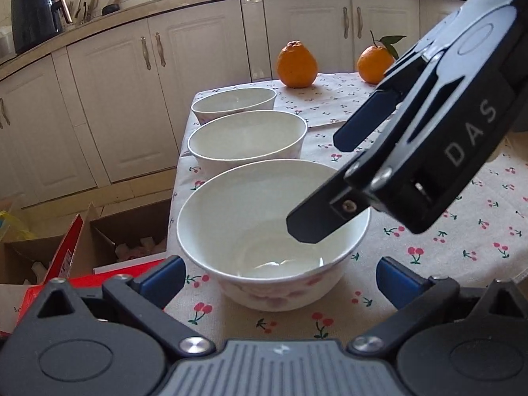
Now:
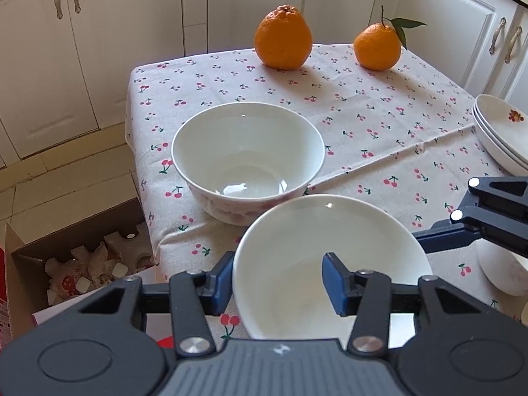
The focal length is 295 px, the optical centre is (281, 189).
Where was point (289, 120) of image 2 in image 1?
[266, 94]
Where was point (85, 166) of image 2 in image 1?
[168, 195]
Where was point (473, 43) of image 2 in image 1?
hidden
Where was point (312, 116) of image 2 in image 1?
[304, 107]
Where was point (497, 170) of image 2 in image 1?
hidden
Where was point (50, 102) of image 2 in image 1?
[140, 138]
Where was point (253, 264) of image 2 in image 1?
[208, 134]
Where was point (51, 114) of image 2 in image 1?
[140, 147]
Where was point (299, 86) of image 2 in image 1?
[305, 95]
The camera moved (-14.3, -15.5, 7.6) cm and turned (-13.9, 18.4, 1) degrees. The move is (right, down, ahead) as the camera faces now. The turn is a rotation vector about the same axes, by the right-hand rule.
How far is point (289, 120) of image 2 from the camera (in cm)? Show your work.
Match in image 1: (266, 94)
Lens distortion: small
With the camera's turn undone = (266, 94) rotated by (13.9, -18.4, -1) degrees = (154, -5)
Disparity in x = 154 - 289 = -135 px
Pixels from centre = 154 - 281 = -127 px
Depth = (focal length * move right - pixels from centre * move ahead) / disparity = (295 * (-14.3) - (-127) * 7.6) / (-135) = (-4218.5 - (-965.2)) / (-135) = -3253.3 / (-135) = 24.1 cm
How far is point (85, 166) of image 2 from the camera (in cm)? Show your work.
Match in image 1: (168, 195)
Lens distortion: too large to triangulate
Depth ≈ 97.5 cm
